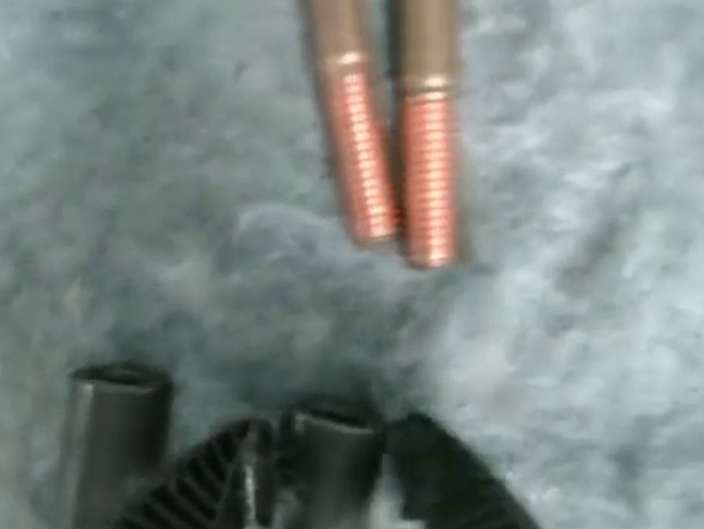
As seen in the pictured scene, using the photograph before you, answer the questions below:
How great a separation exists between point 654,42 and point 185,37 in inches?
2.83

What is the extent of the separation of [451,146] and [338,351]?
3.8 centimetres

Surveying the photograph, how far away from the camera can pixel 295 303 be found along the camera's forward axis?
0.118m

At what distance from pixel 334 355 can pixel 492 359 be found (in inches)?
1.04

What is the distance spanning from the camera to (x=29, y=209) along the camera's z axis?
0.405 feet

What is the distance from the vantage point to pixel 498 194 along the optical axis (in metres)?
0.112

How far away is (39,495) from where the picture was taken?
12.7cm

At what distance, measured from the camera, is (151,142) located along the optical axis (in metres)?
0.119

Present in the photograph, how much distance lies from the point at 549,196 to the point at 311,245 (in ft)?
0.128

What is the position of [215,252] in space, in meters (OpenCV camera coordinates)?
(-0.024, -0.002, 0.119)

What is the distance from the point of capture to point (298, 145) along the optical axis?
0.381 ft

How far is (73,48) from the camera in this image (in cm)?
11.8

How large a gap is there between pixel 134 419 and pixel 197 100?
2.12 inches

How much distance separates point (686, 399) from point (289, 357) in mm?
64

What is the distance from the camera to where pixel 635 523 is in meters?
0.111

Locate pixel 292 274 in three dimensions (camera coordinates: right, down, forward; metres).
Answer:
(-0.010, 0.002, 0.118)

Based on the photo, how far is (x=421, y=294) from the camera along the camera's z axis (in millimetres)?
115

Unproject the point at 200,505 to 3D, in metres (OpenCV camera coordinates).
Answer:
(-0.022, 0.035, 0.098)
